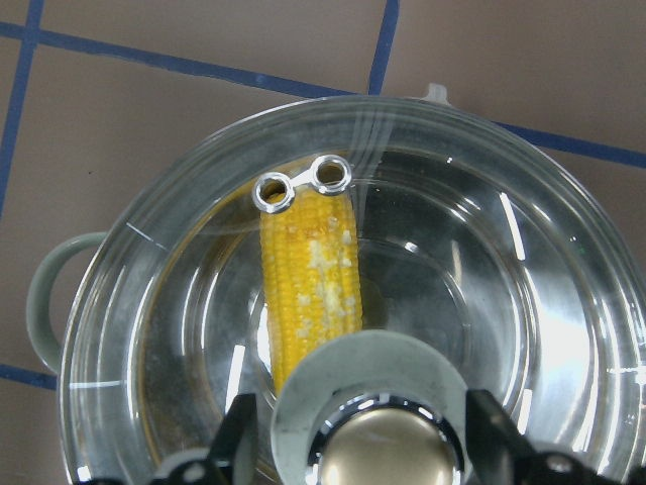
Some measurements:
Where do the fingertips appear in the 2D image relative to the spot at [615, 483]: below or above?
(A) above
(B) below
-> A
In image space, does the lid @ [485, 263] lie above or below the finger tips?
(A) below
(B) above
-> B
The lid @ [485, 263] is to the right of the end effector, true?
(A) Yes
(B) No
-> A
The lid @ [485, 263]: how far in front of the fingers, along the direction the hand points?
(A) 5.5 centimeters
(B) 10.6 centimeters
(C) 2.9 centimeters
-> B
